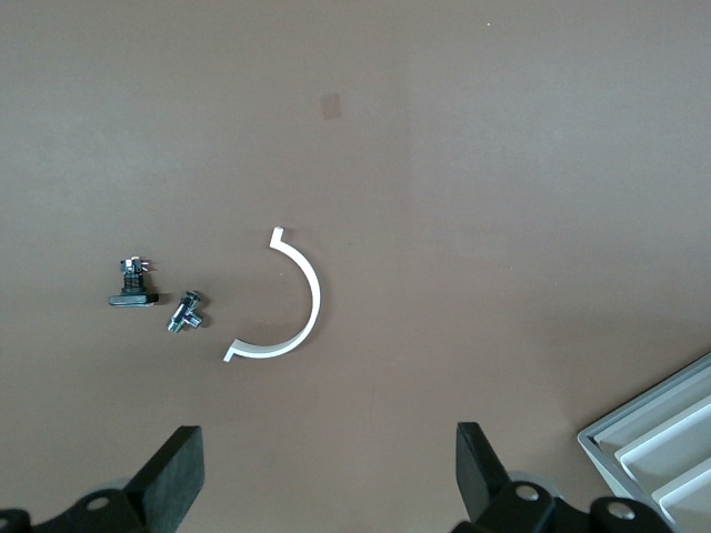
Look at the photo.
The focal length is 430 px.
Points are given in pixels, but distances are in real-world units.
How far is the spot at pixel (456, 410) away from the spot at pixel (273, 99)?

48.2 centimeters

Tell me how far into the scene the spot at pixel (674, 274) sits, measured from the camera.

57.0 centimeters

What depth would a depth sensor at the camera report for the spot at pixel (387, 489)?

63.0 centimeters

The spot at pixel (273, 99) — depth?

53.2 centimeters

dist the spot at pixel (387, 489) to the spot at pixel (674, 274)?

49.8 centimeters

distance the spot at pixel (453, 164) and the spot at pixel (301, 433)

42.5 centimeters

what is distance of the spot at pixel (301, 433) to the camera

61.5 centimeters

